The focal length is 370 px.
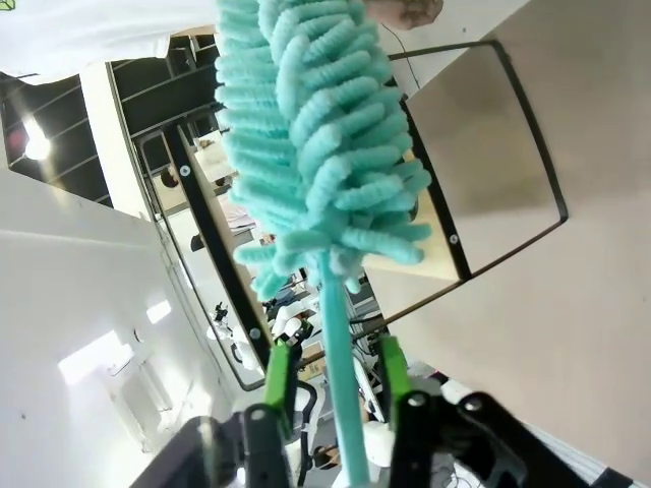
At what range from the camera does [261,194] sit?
12.7cm

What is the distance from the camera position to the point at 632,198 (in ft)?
0.856

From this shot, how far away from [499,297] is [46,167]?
5719 millimetres

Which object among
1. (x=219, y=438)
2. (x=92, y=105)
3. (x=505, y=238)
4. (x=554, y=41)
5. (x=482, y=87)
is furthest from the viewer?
(x=92, y=105)

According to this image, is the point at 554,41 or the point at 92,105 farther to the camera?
the point at 92,105

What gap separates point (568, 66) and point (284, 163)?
32.7cm

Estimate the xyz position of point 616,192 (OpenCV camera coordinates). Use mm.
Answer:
(294, -62, 278)

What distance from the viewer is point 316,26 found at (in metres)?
0.117

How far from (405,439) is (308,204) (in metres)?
0.078

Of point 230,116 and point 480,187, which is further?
point 480,187

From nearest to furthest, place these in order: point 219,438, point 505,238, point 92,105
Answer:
point 219,438 < point 505,238 < point 92,105

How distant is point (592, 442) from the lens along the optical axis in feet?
1.358

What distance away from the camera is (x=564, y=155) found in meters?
0.336

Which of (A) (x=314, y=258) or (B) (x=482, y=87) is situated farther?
(B) (x=482, y=87)

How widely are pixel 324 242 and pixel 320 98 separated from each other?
0.048 m

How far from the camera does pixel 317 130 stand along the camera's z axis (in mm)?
116

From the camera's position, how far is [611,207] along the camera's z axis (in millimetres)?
294

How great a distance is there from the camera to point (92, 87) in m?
4.128

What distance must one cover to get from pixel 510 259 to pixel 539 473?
542 millimetres

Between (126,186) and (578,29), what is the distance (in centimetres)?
541.5

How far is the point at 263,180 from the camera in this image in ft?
0.421

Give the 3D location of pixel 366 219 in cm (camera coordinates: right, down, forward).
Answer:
(1.6, -1.2, 12.7)

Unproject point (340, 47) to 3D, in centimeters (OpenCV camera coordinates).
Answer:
(0.8, -7.5, 11.9)
